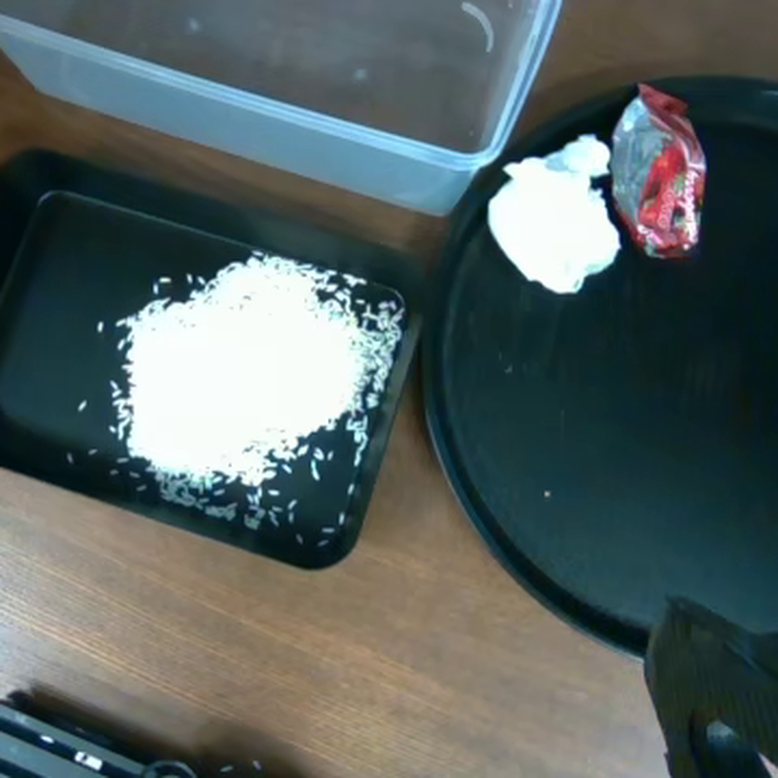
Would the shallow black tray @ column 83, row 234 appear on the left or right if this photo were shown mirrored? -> Right
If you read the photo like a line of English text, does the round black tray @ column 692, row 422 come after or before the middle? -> After
